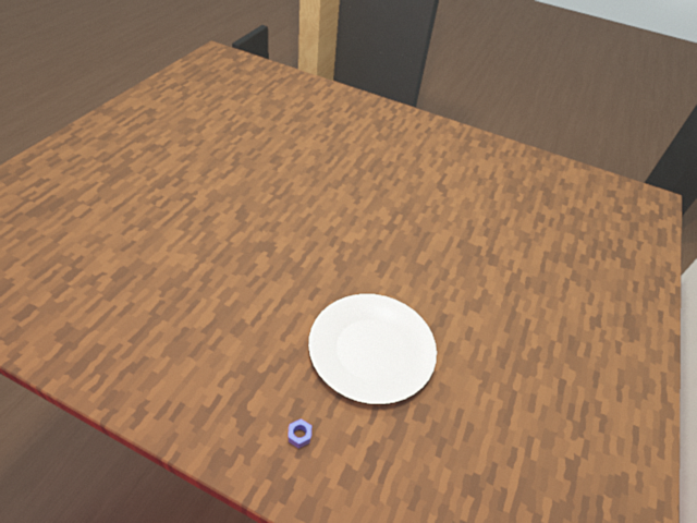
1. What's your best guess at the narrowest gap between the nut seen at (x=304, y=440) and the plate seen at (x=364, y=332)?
Around 2.2 inches
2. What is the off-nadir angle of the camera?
Around 43°
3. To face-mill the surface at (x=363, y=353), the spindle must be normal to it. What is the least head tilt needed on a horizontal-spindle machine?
Around 90°
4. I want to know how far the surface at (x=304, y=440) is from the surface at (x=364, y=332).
Around 7.0 inches
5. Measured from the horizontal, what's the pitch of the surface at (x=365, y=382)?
Around 20°
